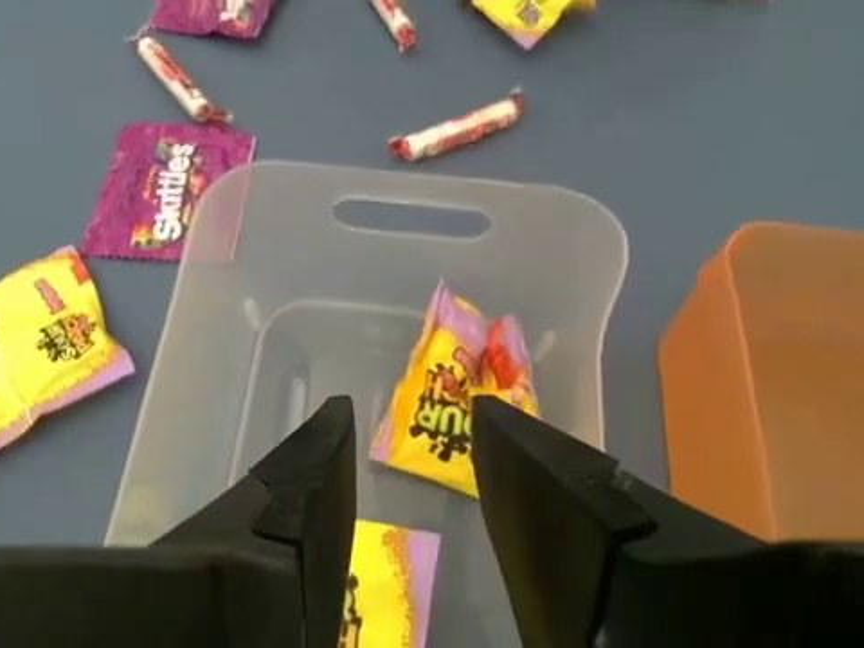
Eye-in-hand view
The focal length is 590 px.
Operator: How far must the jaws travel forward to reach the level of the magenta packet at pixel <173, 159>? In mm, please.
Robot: 210
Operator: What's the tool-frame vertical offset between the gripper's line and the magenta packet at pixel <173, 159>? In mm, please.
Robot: up 36
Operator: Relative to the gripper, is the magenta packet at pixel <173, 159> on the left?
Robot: yes
